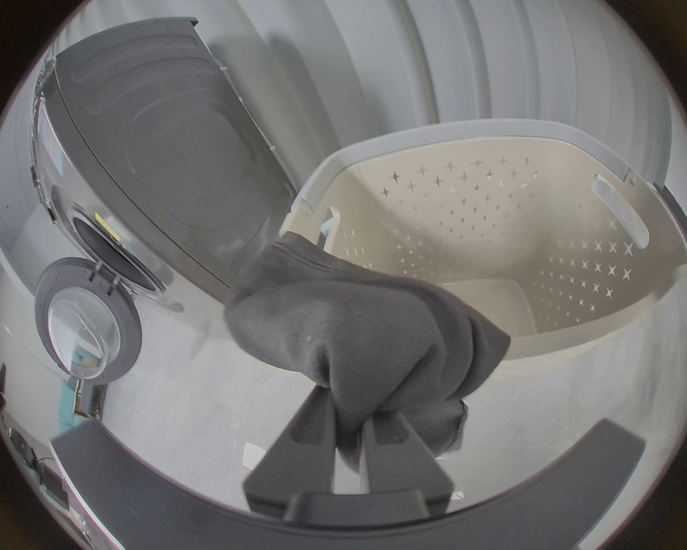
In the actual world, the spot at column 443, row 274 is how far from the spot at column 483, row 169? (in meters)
0.256

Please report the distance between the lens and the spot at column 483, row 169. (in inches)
8.0

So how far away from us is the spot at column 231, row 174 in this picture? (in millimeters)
301

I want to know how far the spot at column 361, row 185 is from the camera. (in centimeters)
25.9

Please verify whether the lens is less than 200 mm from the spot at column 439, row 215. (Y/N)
N.

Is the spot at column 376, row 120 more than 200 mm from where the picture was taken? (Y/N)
Y.

